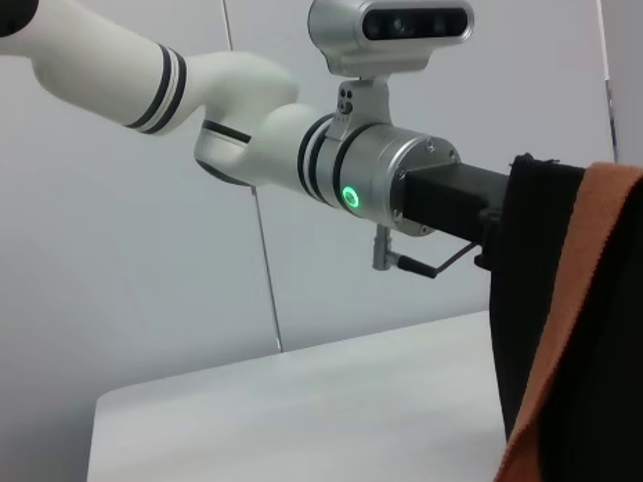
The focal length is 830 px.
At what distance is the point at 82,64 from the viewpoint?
1.541 feet

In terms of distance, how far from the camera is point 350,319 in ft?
2.794

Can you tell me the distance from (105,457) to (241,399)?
0.130m

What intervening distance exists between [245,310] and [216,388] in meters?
0.090

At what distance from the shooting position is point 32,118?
75.0cm

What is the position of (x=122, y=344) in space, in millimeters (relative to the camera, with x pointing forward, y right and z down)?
(793, -189, 98)

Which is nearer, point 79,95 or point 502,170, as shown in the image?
point 79,95

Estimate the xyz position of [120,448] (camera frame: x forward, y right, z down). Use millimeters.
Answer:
(663, -158, 164)

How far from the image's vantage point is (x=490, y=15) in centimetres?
85.3

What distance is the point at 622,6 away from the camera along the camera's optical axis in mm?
864

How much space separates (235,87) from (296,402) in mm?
291

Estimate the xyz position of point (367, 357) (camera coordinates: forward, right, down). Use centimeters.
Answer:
(80.1, 4.3, 11.1)

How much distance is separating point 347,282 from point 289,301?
6.3 centimetres

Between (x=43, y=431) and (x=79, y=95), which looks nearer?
(x=79, y=95)

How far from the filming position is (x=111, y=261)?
30.80 inches

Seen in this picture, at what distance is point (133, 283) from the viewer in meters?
0.790

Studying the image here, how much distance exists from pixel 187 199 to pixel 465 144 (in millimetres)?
291

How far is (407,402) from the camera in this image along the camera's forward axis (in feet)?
2.223

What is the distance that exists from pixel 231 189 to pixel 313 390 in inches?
8.20

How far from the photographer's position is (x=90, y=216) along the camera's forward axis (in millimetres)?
772
